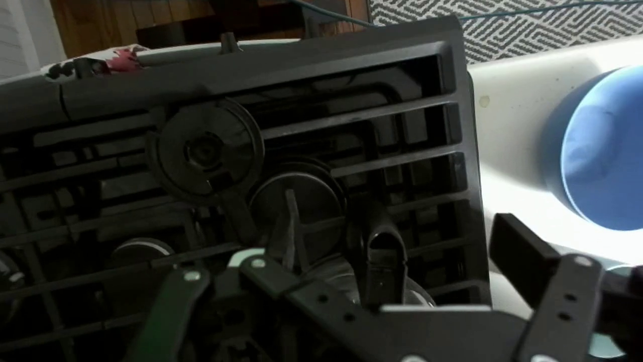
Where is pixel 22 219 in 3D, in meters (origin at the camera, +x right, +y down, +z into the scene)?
(-0.280, 0.035, 0.343)

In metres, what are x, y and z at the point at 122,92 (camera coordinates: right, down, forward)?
(-0.180, -0.081, 0.331)

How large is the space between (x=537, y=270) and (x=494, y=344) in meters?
0.055

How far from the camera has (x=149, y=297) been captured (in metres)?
0.403

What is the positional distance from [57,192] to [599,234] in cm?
62.7

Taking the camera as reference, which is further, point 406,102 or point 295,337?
point 406,102

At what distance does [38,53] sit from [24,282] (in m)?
0.994

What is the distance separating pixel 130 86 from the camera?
0.331m

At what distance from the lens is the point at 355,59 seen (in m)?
0.354

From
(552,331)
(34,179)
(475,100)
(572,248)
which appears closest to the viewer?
(552,331)

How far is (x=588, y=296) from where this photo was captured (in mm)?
92

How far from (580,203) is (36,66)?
135.2 cm

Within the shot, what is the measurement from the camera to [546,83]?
41.9cm

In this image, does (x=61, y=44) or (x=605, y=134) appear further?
(x=61, y=44)

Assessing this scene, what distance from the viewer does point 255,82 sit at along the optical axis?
345mm

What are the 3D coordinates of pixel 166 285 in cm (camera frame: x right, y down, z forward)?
(-4.4, 2.9, 10.4)

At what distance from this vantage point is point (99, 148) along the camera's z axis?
35.8 centimetres

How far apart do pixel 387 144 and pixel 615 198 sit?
0.905 feet

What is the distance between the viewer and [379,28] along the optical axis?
0.360m

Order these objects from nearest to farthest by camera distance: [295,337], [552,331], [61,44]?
1. [552,331]
2. [295,337]
3. [61,44]

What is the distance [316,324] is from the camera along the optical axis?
0.084m

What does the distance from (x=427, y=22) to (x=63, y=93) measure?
34.4cm

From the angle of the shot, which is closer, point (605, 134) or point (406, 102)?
point (406, 102)
